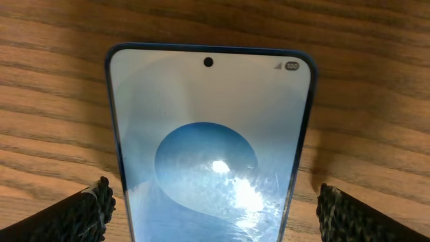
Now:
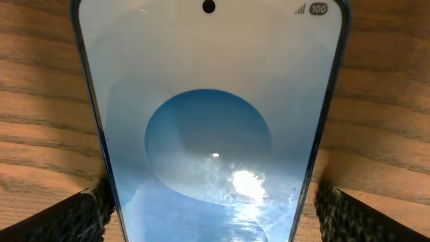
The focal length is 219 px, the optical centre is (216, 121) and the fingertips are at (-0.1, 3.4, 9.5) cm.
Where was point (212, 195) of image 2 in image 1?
[208, 208]
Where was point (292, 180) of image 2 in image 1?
[276, 197]
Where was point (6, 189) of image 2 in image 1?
[35, 197]
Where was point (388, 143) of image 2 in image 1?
[359, 168]
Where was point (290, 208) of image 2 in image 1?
[275, 221]
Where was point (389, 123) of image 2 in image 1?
[358, 151]
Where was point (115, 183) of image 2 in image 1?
[128, 196]
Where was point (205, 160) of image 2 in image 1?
[204, 178]
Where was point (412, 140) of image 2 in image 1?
[379, 166]
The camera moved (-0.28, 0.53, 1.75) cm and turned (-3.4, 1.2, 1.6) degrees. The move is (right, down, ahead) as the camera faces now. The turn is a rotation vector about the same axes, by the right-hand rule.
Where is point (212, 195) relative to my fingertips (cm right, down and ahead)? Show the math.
Same point in image 1: (208, 208)
Lens distortion: small
Corrected for the turn = (208, 208) rotated by (3.4, -1.2, -1.6) degrees = (206, 194)
Parallax in x = 206 − 212 = -6 px, too small to triangulate
Estimated depth ≈ 8.5 cm
Right of the camera = (x − centre x) × depth / focal length = (212 − 216) × 8.5 / 219 = -0.2 cm
Down from the camera = (y − centre y) × depth / focal length = (195 − 121) × 8.5 / 219 = 2.9 cm
Offset = (right, down, depth) − fingertips = (-0.2, 2.9, 8.5) − (-0.1, 3.4, 9.5) = (-0.1, -0.5, -1.0) cm
Between the fingers? yes
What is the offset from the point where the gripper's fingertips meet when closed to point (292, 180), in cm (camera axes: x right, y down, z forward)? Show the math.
Same point in image 1: (276, 197)
Lens distortion: small
Corrected for the turn = (276, 197) rotated by (3.4, -1.2, -1.6) degrees = (272, 181)
Parallax in x = 272 − 292 = -20 px
Pixels from centre = 272 − 216 = 56 px
Depth = (focal length × move right − pixels from centre × move ahead) / parallax = (219 × (-0.28) − 56 × 1.75) / (-20) = (-61.32 − 98) / (-20) = -159.32 / (-20) = 8.0 cm
Right of the camera = (x − centre x) × depth / focal length = (292 − 216) × 8.0 / 219 = 2.8 cm
Down from the camera = (y − centre y) × depth / focal length = (180 − 121) × 8.0 / 219 = 2.2 cm
Offset = (right, down, depth) − fingertips = (2.8, 2.2, 8.0) − (-0.1, 3.4, 9.5) = (2.9, -1.2, -1.5) cm
Between the fingers? no
